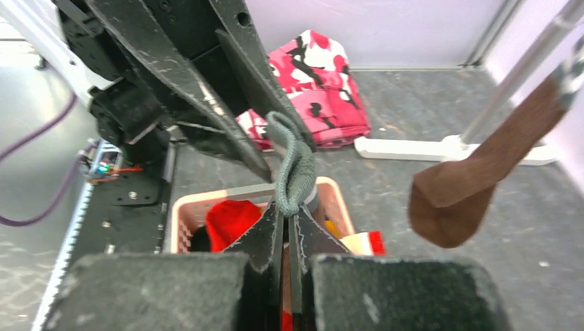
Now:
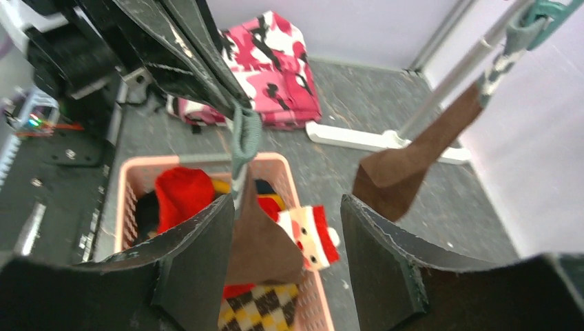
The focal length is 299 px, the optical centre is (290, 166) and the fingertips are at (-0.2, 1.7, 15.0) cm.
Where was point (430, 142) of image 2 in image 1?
[496, 153]
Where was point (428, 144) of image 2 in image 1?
[493, 155]
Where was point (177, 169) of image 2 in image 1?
[225, 203]
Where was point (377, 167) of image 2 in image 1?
[433, 185]
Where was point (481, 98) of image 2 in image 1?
[562, 98]
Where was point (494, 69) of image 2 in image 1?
[576, 61]
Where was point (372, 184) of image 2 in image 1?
[430, 204]
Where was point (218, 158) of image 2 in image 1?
[265, 188]
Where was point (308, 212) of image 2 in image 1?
[363, 238]
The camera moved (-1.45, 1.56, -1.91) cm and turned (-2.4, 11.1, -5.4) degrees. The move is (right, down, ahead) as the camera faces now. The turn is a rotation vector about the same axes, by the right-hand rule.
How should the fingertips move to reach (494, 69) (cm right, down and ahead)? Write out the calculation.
Same point in image 1: (576, 61)
Lens distortion: small
With the camera's turn undone = (576, 61) rotated by (2.4, -11.1, 5.4) degrees = (492, 85)
Parallax in y = 85 − 69 = 16 px
Pixels from centre = 85 − 166 = -81 px
Depth = (focal length × move down − pixels from centre × move ahead) / parallax = (299 × 1.56 − (-81) × (-1.91)) / 16 = (466.44 − 154.71) / 16 = 311.73 / 16 = 19.5 cm
Right of the camera ≈ 13.5 cm
Down from the camera ≈ -6.3 cm
Offset = (right, down, depth) − fingertips = (13.5, -6.3, 19.5) − (-0.2, 1.7, 15.0) = (13.7, -8.0, 4.5) cm
Is that point where the fingertips would close? no
